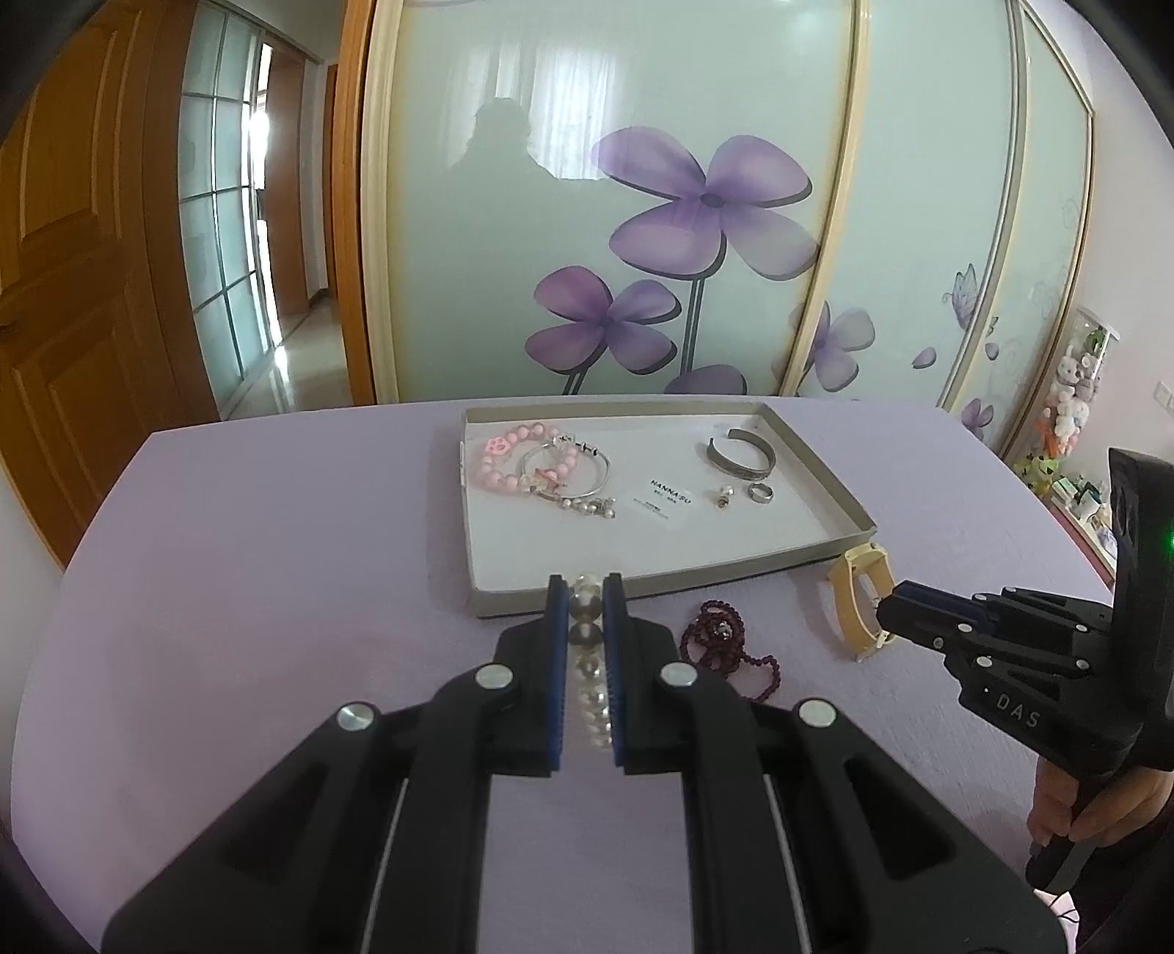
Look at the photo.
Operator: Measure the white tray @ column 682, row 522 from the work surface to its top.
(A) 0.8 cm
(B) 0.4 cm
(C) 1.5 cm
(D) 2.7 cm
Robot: (D)
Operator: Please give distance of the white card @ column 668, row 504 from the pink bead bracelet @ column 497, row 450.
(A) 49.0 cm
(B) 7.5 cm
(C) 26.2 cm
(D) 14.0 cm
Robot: (D)
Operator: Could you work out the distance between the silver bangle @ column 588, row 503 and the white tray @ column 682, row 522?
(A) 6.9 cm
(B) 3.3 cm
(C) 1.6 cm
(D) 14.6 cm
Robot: (A)
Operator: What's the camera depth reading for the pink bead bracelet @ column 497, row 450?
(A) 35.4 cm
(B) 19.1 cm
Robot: (A)
